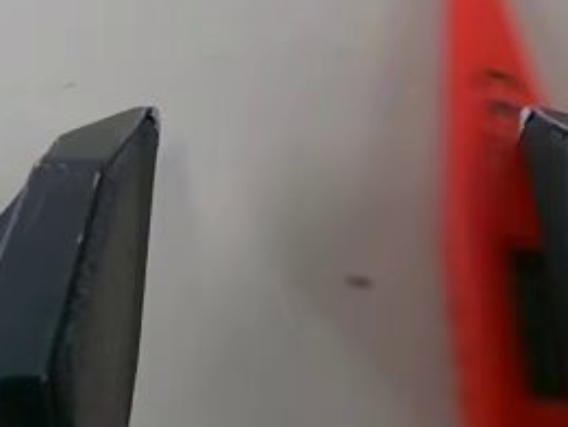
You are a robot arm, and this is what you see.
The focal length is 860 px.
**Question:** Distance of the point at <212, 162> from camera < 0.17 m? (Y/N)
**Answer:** Y

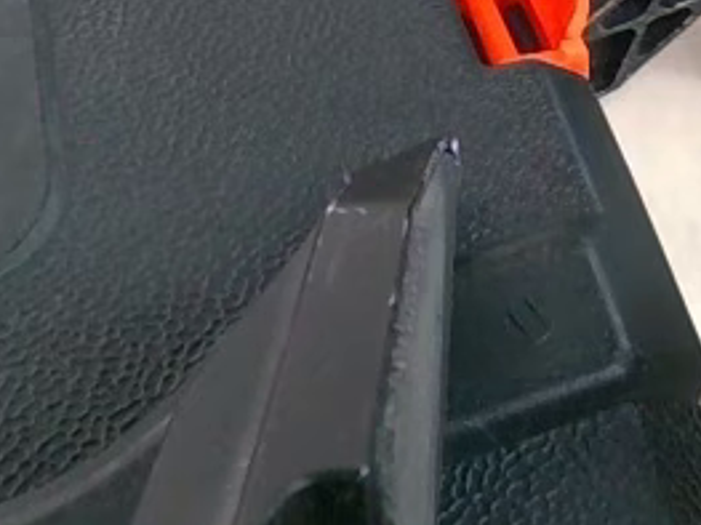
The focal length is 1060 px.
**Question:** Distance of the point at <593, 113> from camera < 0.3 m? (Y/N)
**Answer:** Y

